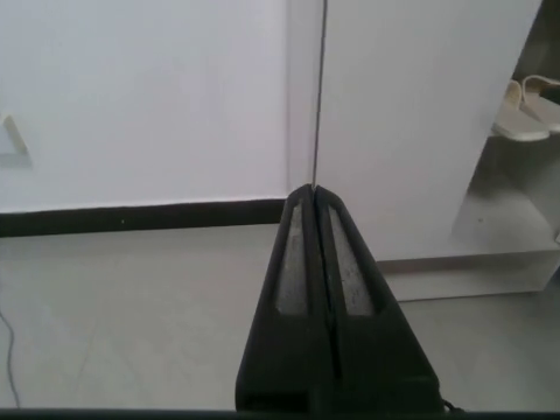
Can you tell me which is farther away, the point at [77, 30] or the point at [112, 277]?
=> The point at [112, 277]
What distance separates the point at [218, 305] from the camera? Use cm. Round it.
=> Roughly 83 cm
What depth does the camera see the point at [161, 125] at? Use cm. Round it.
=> Roughly 82 cm
